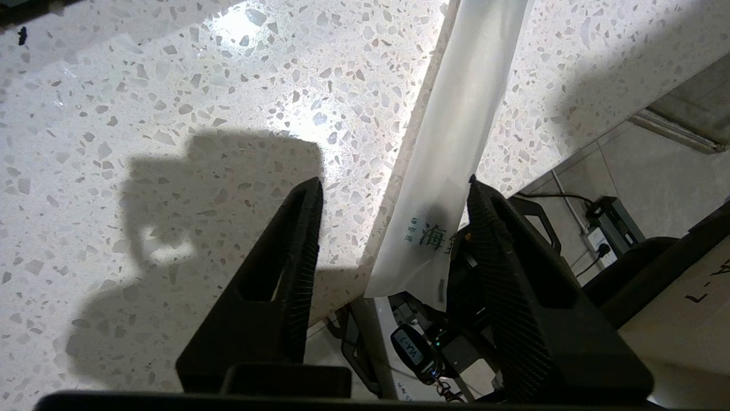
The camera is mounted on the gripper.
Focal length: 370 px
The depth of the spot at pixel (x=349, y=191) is 0.152 meters.
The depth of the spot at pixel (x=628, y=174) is 1.223 meters.
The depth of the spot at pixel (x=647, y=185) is 1.239 meters.
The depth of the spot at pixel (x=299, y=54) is 0.142 meters.
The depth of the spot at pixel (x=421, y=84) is 0.155 meters.
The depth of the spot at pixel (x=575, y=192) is 1.187 meters.
